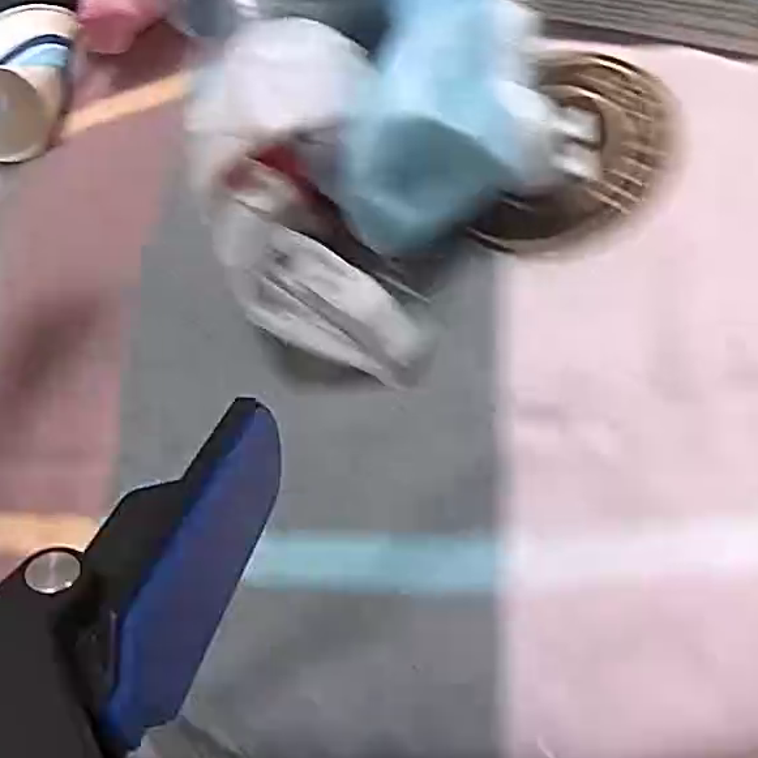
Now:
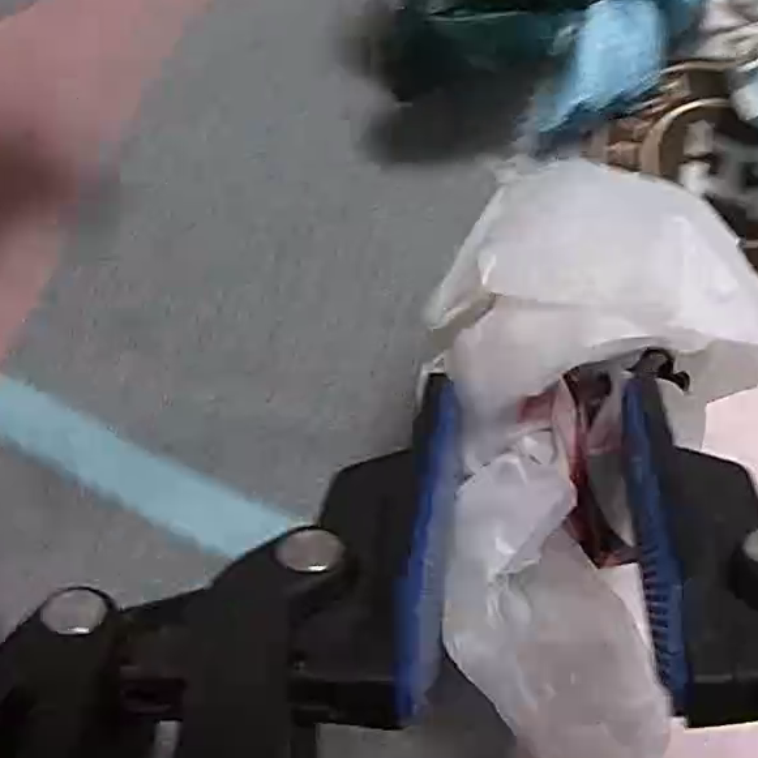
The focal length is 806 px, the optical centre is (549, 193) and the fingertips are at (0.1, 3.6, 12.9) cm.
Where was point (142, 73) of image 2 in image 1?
[127, 275]
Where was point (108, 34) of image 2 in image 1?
[97, 258]
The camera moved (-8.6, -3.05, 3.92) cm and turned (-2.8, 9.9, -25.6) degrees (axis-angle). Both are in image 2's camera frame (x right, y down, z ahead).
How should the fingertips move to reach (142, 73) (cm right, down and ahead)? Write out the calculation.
Same point in image 1: (127, 275)
Lens distortion: too large to triangulate
Depth by eye: about 22.0 cm
Right of the camera: about -12.3 cm
Down from the camera: about -3.6 cm
Offset = (right, down, depth) - fingertips = (-12.3, -3.6, 22.0) - (0.1, 3.6, 12.9) = (-12.4, -7.2, 9.1) cm
Would closing now pinch that exact spot? no
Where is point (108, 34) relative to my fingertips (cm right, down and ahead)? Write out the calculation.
Same point in image 1: (97, 258)
Lens distortion: too large to triangulate
Depth by eye: about 22.5 cm
Right of the camera: about -14.0 cm
Down from the camera: about -5.1 cm
Offset = (right, down, depth) - fingertips = (-14.0, -5.1, 22.5) - (0.1, 3.6, 12.9) = (-14.1, -8.7, 9.6) cm
Would closing now pinch that exact spot? no
